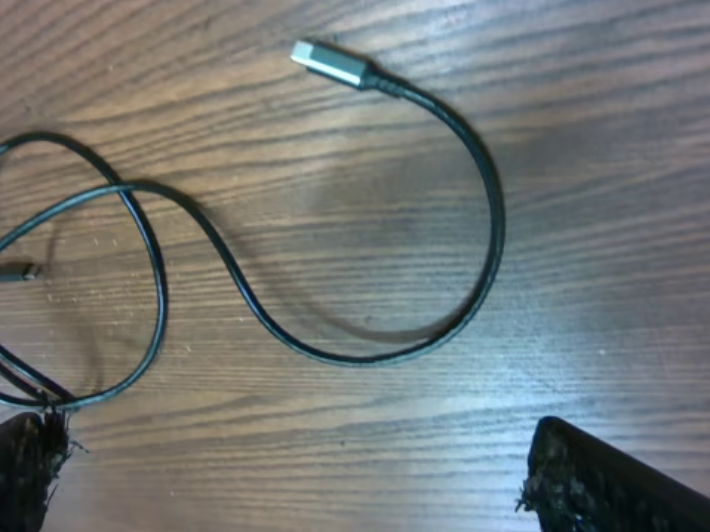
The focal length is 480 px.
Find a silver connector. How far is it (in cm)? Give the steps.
Pixel: (323, 58)
Opposite edges: (294, 49), (364, 74)
Size in the image = sqrt((364 - 294)^2 + (74 - 49)^2) = 74 px
True size ≈ 2.8 cm
Distance = focal length * true size / size in the image = 480 * 2.8 / 74 = 18.2 cm
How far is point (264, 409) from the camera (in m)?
0.264
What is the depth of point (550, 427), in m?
0.089
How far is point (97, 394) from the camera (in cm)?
26.2
